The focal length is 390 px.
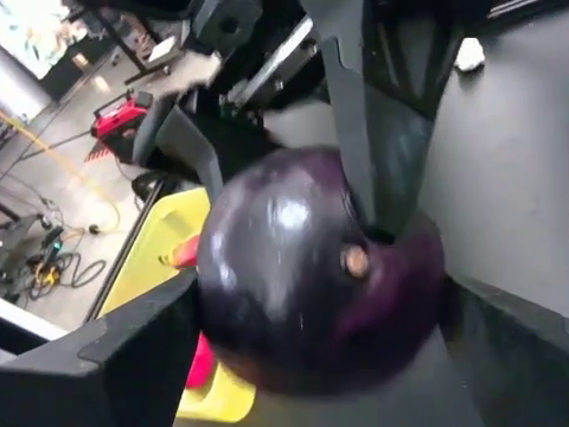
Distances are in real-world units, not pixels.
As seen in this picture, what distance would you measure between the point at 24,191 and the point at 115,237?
209.7 cm

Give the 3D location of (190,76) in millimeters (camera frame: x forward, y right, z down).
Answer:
(3790, -930, -1349)

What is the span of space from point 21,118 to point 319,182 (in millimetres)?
6394

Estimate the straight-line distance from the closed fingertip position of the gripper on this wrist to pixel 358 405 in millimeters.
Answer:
233

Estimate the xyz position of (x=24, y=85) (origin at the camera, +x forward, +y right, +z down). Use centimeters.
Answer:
(508.9, -346.8, -169.8)

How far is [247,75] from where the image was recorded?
6.19 inches

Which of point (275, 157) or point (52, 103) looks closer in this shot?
point (275, 157)

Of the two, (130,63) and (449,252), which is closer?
(449,252)

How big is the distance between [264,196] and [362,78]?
0.037m

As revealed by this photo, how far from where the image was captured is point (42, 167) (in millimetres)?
4309

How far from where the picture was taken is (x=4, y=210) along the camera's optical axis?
3297 millimetres

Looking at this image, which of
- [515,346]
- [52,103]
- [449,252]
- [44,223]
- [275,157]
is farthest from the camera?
[52,103]

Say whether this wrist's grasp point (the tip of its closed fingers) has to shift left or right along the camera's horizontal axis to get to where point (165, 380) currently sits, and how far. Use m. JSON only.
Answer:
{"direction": "left", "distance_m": 0.036}

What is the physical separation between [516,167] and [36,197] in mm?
4193

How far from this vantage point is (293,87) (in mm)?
157

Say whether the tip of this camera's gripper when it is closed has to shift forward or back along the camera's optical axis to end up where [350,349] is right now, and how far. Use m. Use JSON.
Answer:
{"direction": "back", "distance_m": 0.024}

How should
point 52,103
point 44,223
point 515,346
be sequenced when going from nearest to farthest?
point 515,346
point 44,223
point 52,103

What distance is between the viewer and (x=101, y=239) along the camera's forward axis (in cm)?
261.6

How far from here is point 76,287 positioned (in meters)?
2.365

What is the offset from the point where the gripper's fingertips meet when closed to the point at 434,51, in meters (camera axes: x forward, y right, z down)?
(0.001, 0.033, -0.067)

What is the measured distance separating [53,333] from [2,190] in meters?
3.164

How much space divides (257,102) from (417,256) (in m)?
0.100

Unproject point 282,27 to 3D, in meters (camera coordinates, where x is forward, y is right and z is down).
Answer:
(0.141, -0.001, -0.068)

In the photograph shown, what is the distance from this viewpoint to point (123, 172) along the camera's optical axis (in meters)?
3.127

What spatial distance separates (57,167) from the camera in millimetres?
4031

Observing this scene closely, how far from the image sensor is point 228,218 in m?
0.093

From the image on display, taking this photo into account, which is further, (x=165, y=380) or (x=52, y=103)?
(x=52, y=103)
